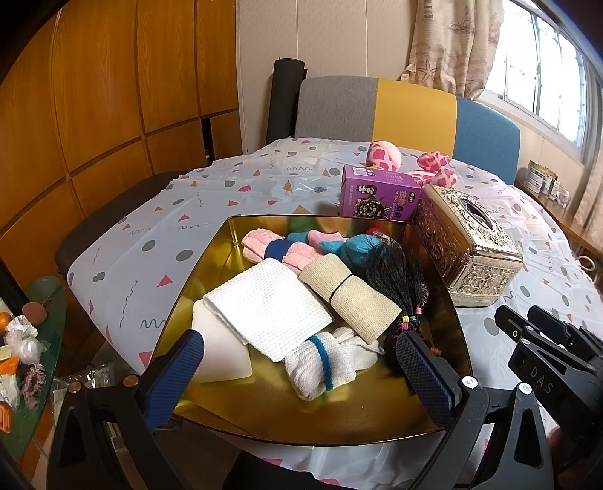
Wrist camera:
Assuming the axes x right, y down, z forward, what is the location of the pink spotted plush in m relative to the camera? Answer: (0.161, -0.204, 0.382)
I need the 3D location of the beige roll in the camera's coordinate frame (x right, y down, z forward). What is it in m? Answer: (0.050, 0.027, 0.220)
